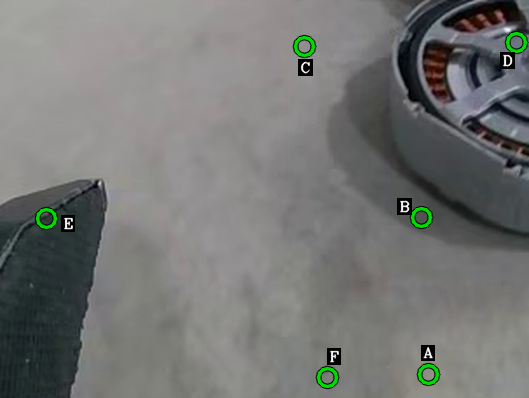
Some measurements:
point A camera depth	16.6cm.
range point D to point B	6.0cm.
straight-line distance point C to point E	17.7cm.
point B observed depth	19.5cm.
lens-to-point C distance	24.5cm.
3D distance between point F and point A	2.4cm.
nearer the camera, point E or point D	Point E.
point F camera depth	16.8cm.
